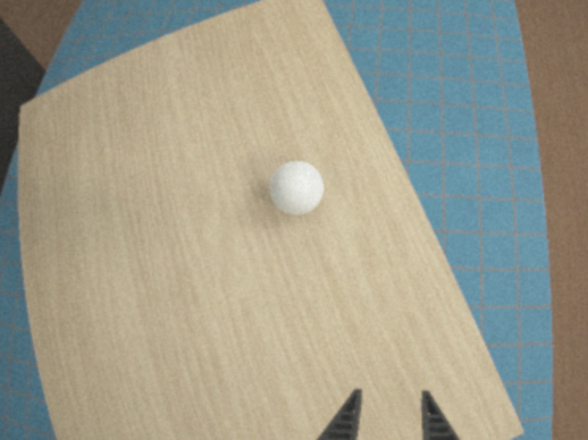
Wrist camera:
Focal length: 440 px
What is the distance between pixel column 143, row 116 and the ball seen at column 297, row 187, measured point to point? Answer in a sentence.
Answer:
I get 0.188 m.
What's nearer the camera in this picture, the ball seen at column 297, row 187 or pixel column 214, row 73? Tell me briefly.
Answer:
Should be the ball seen at column 297, row 187.
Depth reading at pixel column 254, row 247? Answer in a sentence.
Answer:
It's roughly 0.338 m from the lens.
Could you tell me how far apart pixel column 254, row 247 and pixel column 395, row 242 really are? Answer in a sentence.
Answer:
I'd say 0.107 m.
